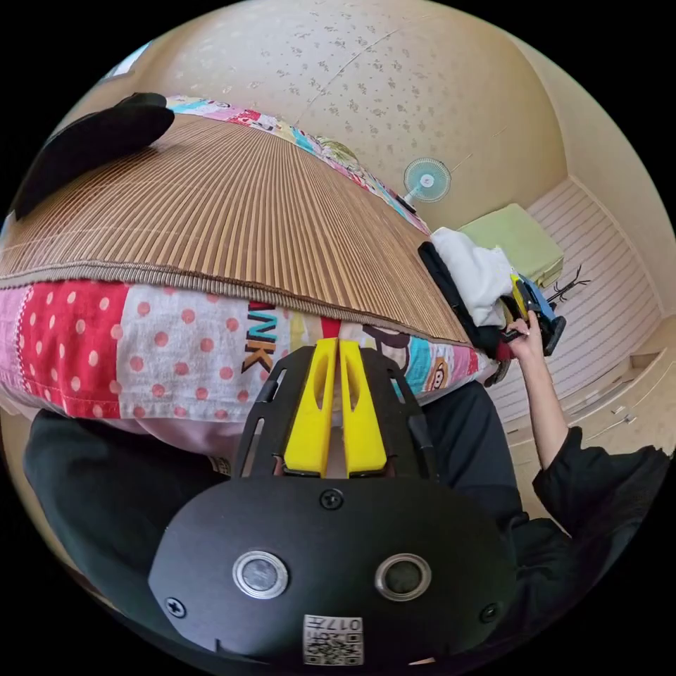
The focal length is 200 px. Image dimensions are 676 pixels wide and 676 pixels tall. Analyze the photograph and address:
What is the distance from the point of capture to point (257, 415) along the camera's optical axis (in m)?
0.07

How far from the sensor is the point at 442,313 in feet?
1.42

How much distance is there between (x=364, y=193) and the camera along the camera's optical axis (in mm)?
667

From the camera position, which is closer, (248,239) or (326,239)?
(248,239)

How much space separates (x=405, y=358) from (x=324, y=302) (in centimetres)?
13.1

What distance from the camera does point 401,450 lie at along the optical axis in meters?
0.06

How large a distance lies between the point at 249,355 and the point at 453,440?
45.1cm

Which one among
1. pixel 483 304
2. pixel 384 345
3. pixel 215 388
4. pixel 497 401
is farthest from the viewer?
pixel 497 401

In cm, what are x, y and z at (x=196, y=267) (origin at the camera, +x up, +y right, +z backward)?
(5.6, -10.6, -11.6)

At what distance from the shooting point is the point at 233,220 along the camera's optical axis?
0.531 feet

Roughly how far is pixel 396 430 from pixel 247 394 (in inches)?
4.47

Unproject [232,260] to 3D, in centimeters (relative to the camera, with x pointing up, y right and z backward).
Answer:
(6.9, -9.0, -14.1)

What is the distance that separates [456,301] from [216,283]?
1.945 feet

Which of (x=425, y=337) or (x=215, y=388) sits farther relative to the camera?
(x=425, y=337)

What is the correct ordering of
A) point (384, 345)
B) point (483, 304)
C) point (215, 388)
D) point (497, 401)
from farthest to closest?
point (497, 401) > point (483, 304) > point (384, 345) > point (215, 388)

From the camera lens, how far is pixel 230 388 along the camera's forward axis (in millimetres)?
128

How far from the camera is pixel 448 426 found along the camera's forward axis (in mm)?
400

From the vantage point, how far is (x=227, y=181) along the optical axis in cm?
18.8

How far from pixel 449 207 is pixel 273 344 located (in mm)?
2312

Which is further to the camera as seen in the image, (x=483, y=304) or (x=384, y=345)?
(x=483, y=304)

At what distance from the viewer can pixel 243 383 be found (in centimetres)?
13.4

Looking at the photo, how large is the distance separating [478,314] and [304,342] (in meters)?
0.54

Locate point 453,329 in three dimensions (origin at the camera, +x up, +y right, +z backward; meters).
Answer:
(0.037, 0.261, -0.422)
